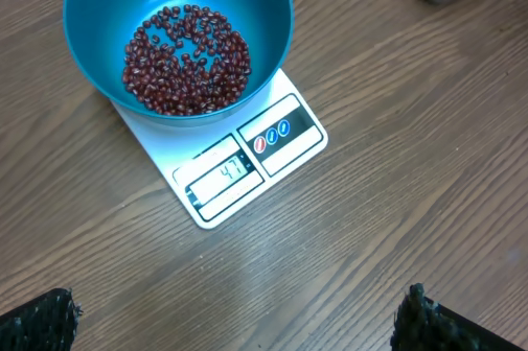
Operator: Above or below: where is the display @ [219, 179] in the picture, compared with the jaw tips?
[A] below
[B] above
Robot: [B] above
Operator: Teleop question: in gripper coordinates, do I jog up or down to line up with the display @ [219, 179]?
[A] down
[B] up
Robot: [A] down
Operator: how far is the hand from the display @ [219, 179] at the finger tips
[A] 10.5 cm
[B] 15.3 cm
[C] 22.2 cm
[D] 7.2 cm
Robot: [C] 22.2 cm
